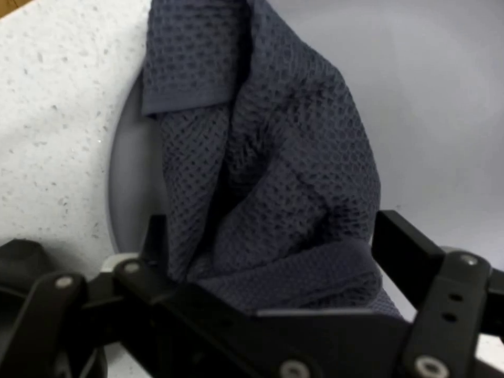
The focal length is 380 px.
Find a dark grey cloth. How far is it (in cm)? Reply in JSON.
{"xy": [271, 172], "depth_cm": 17.4}
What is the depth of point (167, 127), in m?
0.177
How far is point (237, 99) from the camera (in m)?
0.173
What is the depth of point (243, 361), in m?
0.072
